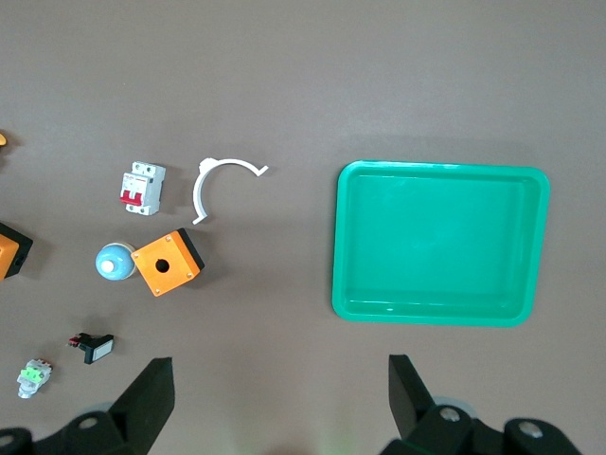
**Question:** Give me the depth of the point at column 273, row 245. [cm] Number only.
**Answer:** 61.7

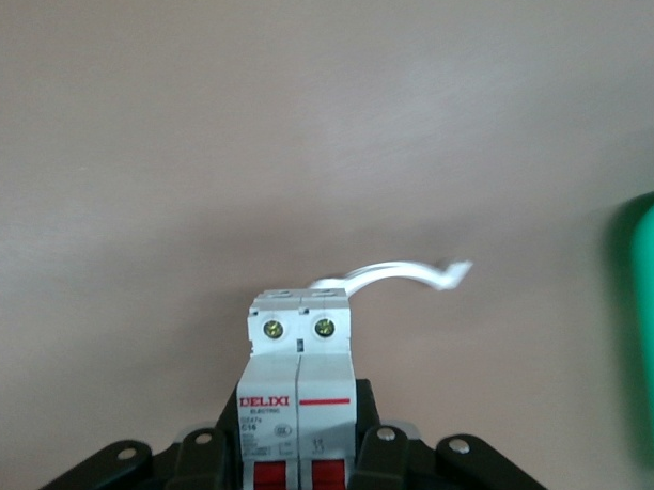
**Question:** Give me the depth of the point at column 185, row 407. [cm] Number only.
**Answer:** 30.5

